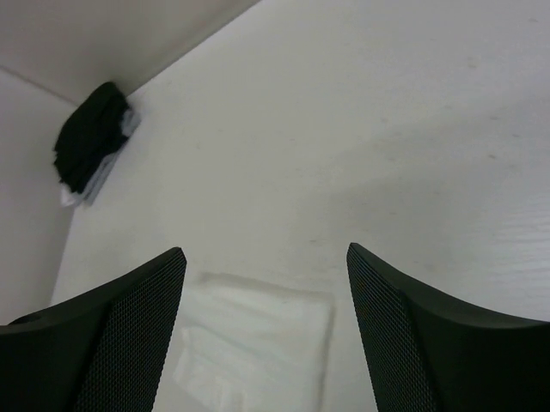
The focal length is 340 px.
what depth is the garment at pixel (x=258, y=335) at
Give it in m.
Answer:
0.316 metres
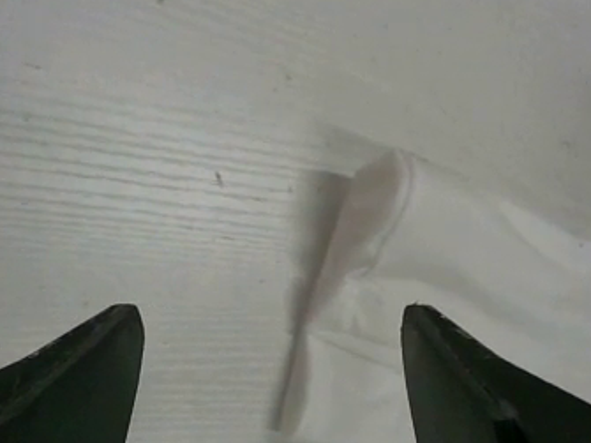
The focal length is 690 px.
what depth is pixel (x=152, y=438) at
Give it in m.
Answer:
0.221 metres
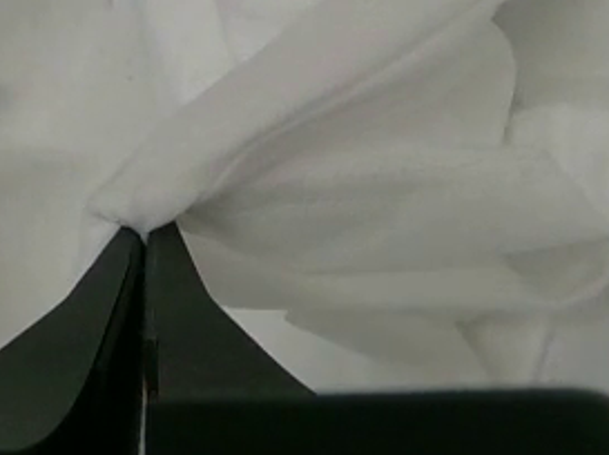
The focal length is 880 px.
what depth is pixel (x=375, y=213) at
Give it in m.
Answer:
0.196 metres
